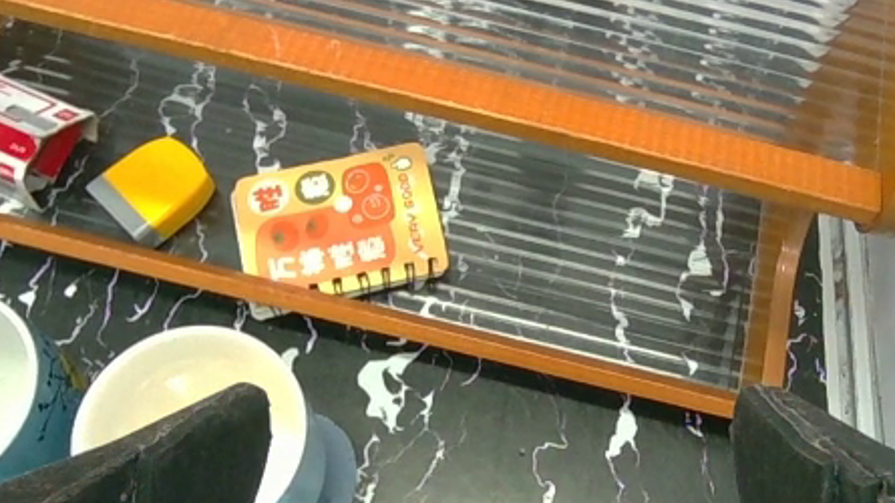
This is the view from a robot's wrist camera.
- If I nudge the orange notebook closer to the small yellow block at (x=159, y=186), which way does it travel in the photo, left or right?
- Left
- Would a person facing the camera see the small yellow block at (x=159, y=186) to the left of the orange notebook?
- No
